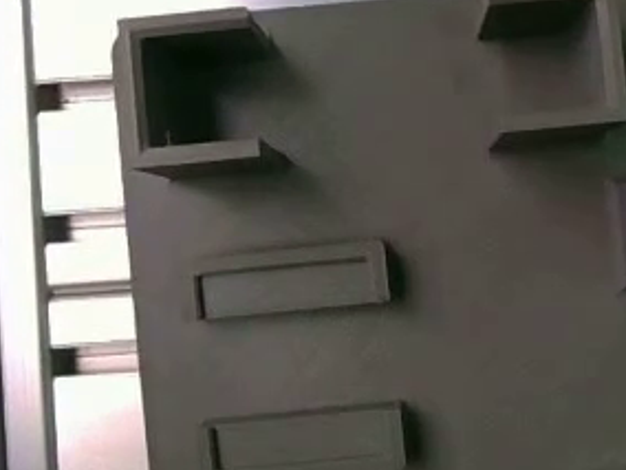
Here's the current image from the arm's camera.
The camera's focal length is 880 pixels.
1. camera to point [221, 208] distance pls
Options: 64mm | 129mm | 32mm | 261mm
261mm
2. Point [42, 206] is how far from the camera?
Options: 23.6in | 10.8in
10.8in
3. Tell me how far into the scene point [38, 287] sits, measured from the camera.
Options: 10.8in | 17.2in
10.8in
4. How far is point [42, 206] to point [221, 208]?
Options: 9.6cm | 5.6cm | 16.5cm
5.6cm
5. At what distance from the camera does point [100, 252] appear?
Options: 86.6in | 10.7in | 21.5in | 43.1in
10.7in
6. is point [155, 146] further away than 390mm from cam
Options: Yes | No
No
